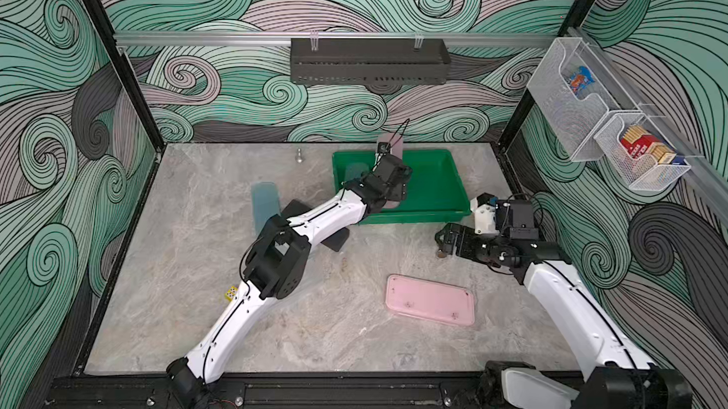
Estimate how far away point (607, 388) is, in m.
0.395
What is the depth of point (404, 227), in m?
1.025
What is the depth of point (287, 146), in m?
1.236
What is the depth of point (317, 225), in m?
0.658
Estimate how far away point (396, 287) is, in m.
0.889
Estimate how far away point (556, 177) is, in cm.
101.7
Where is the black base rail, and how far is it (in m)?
(454, 396), 0.727 m
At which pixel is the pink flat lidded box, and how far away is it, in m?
(405, 295), 0.876 m
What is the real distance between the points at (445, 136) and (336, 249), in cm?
59.2
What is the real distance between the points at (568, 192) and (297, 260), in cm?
80.3
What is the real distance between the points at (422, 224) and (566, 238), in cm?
37.7
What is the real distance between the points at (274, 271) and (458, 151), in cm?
85.1
